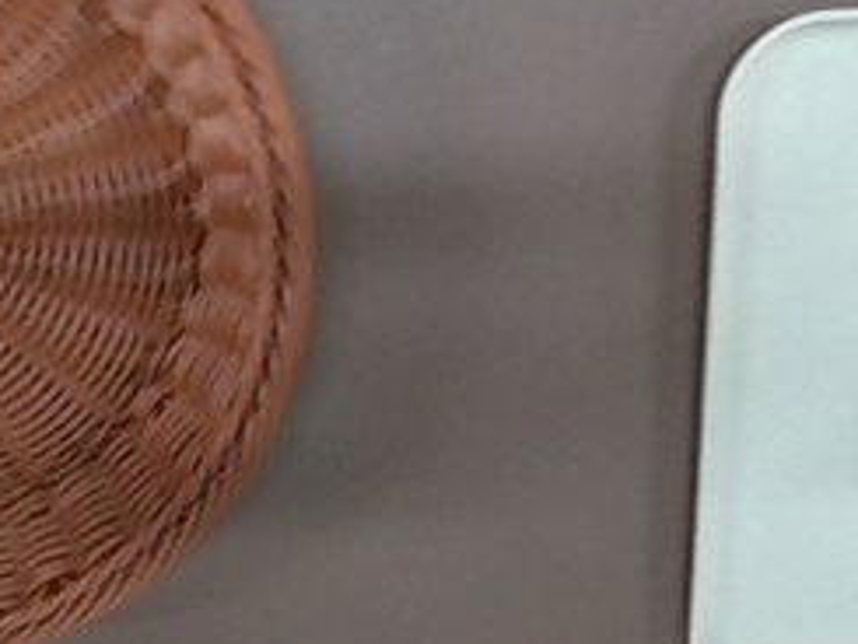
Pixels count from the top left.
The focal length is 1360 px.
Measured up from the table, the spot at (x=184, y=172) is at 0.018 meters.
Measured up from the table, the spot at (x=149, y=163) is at 0.016 meters.
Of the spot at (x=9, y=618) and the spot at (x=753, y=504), the spot at (x=9, y=618) is higher.
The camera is 0.476 meters above the table.
